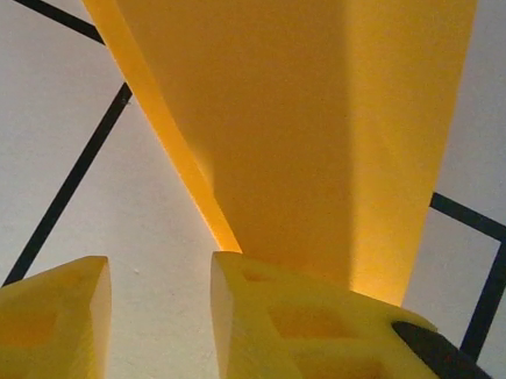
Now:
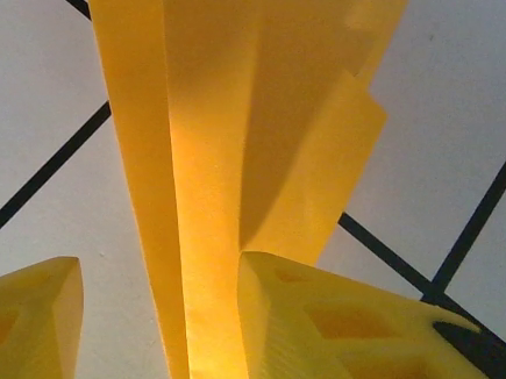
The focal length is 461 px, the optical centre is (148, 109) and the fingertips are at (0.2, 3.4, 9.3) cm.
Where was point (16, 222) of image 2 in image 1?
[44, 255]
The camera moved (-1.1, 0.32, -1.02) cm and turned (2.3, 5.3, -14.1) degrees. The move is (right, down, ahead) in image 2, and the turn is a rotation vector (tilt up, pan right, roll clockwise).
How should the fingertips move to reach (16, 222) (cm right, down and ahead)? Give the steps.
In image 1: (44, 255)
Lens distortion: small
With the camera's turn undone = (44, 255) rotated by (-2.3, -5.3, 14.1) degrees = (-40, 244)
Parallax in x = -40 - 16 = -56 px
Pixels from centre = -40 - 148 = -188 px
Depth = (focal length * move right - pixels from centre * move ahead) / parallax = (461 * (-1.1) - (-188) * (-1.02)) / (-56) = (-507.1 - 191.76) / (-56) = -698.86 / (-56) = 12.5 cm
Right of the camera = (x - centre x) * depth / focal length = (16 - 148) * 12.5 / 461 = -3.6 cm
Down from the camera = (y - centre y) * depth / focal length = (222 - 109) * 12.5 / 461 = 3.1 cm
Offset = (right, down, depth) - fingertips = (-3.6, 3.1, 12.5) - (0.2, 3.4, 9.3) = (-3.8, -0.3, 3.2) cm
If I closed now, would that point be between the fingertips? no
